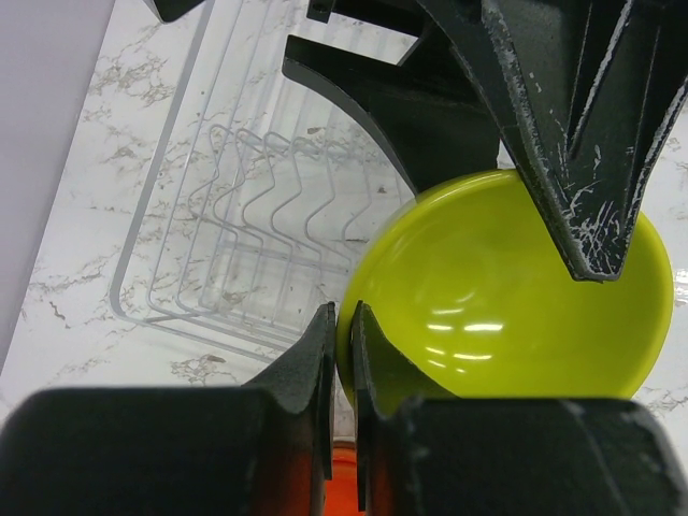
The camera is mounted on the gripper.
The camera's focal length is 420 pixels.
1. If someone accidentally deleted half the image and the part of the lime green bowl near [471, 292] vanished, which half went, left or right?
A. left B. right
B
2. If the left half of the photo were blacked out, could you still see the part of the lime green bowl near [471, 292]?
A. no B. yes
B
